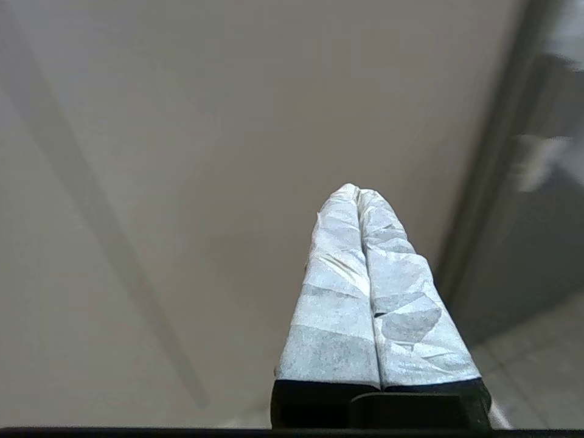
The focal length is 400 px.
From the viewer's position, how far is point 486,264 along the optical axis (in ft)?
2.130

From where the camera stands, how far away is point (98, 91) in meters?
0.337

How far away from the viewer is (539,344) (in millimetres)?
902

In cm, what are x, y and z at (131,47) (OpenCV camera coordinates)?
(-12.9, -13.8, 32.9)

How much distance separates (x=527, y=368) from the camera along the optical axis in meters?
0.866

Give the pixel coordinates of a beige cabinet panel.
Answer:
(176, 152)

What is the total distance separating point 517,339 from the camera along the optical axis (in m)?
0.913

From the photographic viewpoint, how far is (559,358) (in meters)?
0.874

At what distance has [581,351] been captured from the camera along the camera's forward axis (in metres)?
0.881

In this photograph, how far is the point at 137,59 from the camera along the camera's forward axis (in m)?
0.334
